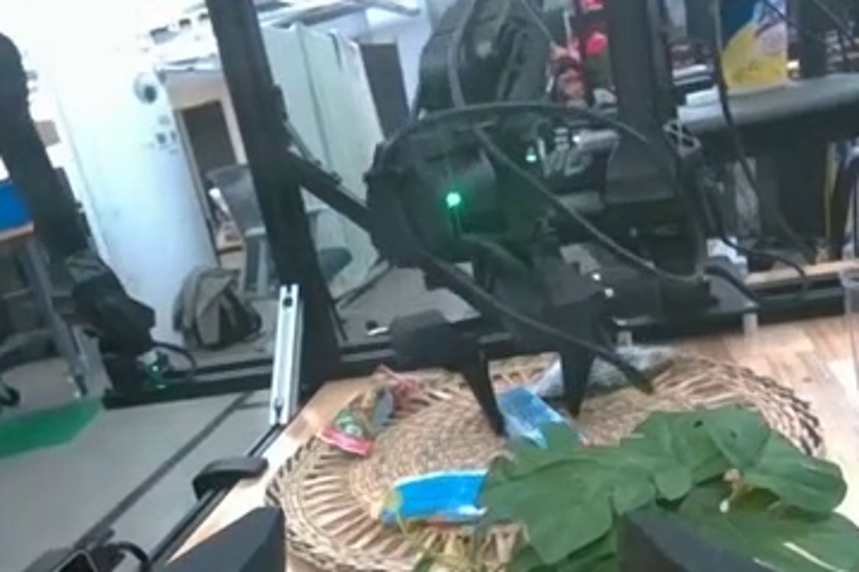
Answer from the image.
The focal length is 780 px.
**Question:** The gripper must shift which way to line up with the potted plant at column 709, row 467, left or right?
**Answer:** right

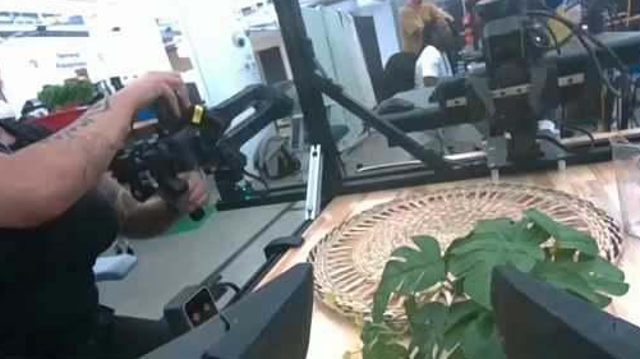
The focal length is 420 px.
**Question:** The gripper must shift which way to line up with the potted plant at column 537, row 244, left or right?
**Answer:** right

